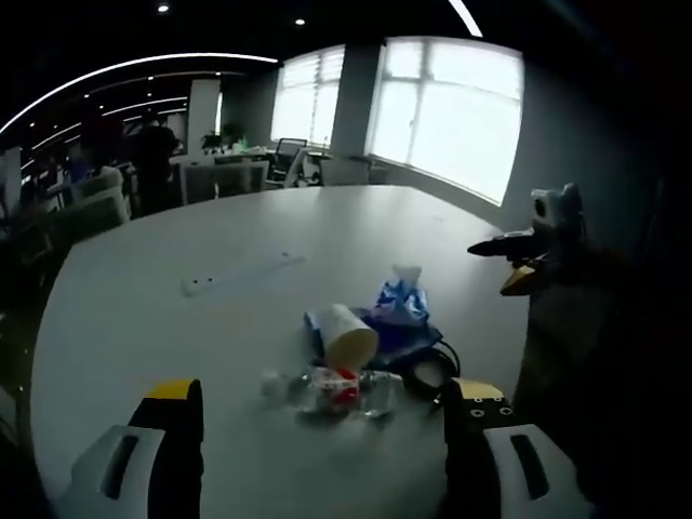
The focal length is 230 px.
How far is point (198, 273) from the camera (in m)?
0.437
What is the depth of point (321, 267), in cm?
49.8
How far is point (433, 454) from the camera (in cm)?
20.1
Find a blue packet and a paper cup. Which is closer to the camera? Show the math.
Blue packet: pixel (402, 300), depth ≈ 38.6 cm
Paper cup: pixel (349, 341), depth ≈ 28.0 cm
Depths: 28.0 < 38.6
Closer to the camera: paper cup
